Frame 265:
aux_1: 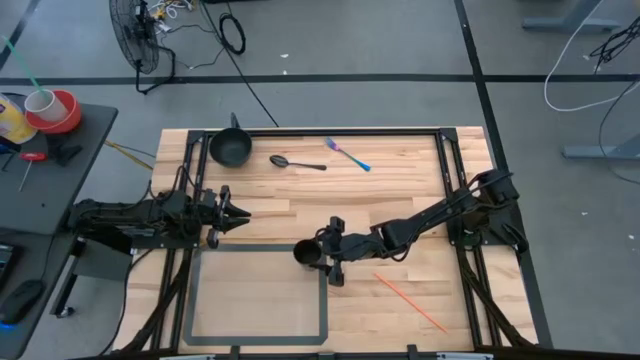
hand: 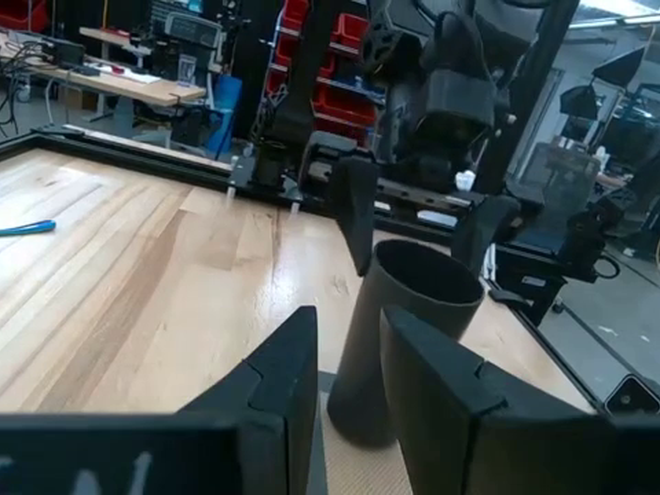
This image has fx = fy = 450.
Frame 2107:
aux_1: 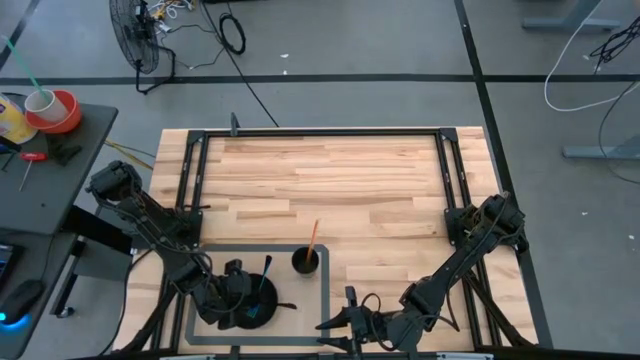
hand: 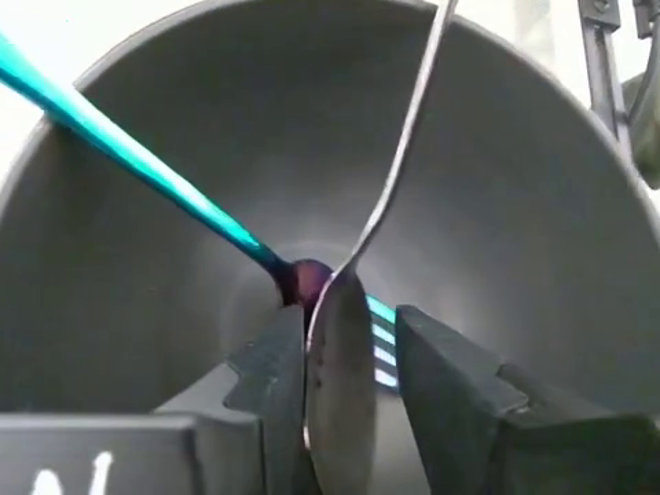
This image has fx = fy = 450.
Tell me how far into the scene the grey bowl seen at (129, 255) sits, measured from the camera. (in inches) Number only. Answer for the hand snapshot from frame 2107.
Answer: 4.9
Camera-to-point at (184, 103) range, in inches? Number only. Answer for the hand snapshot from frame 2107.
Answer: 4.7
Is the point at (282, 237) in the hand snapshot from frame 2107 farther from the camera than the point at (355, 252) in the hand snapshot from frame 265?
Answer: no
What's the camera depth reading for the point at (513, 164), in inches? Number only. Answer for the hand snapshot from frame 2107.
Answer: 5.5
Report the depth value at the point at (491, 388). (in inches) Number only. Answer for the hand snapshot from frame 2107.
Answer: 2.6
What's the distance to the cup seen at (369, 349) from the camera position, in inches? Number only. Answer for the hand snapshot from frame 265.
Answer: 11.5
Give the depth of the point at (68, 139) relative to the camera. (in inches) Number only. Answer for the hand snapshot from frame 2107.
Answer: 3.7
